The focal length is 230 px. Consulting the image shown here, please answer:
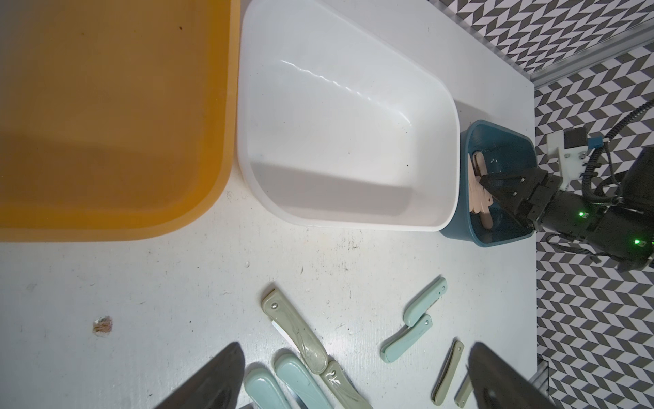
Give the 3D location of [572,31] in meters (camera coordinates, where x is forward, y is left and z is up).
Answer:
(0.481, -0.471, 0.374)

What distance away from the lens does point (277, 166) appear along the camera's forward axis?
226 mm

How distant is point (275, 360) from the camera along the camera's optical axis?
22.6 centimetres

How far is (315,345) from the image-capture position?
23.9 cm

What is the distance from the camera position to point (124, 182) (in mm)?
165

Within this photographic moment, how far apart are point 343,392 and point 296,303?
0.374 feet

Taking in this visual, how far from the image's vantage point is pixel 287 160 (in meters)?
0.232

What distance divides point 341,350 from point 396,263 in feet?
0.413

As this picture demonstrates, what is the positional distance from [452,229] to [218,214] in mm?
295

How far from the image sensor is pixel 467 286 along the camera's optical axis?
420mm

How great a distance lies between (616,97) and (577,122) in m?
0.074

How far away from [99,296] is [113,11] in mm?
186

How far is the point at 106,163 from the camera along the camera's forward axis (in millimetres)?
159

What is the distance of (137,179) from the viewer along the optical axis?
0.168 m

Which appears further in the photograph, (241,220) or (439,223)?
(439,223)

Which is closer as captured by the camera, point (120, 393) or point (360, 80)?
point (120, 393)

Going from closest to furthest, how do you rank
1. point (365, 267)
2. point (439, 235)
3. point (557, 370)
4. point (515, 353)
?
1. point (365, 267)
2. point (439, 235)
3. point (515, 353)
4. point (557, 370)

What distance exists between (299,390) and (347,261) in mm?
131

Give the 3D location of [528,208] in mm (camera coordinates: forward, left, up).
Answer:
(342, -269, 17)

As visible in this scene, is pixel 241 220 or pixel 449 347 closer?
pixel 241 220

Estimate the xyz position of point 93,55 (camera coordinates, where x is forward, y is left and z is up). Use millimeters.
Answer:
(156, 172, 104)

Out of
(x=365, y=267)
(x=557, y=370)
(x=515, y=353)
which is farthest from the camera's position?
(x=557, y=370)

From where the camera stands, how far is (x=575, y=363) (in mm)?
601
